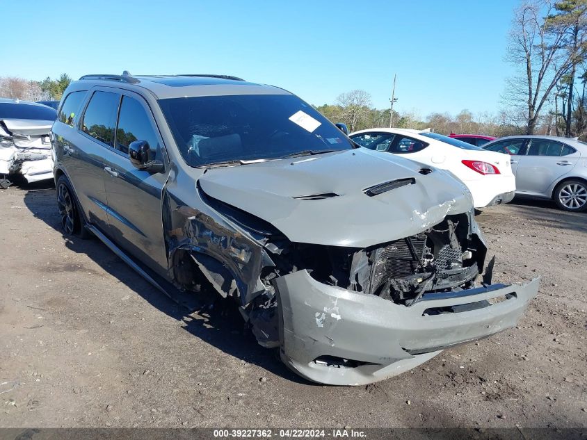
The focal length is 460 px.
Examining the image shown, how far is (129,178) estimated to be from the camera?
3.91 meters

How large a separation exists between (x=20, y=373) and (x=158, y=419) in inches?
43.7

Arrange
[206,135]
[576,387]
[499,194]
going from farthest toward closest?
1. [499,194]
2. [206,135]
3. [576,387]

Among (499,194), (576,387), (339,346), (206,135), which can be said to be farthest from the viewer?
(499,194)

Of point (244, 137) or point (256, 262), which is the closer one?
point (256, 262)

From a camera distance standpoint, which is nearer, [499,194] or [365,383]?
[365,383]

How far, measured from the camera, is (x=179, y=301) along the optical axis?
11.7 feet

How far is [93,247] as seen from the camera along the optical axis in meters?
5.62

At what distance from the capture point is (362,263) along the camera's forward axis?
274cm

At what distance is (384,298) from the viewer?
281 centimetres

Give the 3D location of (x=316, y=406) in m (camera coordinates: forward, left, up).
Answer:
(2.75, -0.13, -1.10)

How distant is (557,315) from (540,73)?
2802 centimetres

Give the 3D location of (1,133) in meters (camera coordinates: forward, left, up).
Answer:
(8.43, 5.32, 1.58)

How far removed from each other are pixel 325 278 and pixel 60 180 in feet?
15.0

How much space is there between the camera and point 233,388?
292cm

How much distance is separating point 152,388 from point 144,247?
1340 mm

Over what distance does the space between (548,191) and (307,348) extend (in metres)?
8.52

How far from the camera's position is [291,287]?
2.46 metres

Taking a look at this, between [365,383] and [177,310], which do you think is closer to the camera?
[365,383]

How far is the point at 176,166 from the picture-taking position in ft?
11.2

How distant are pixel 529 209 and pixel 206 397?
822cm

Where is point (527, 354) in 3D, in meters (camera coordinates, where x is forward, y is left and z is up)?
(3.39, -1.71, -0.98)

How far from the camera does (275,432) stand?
253 centimetres
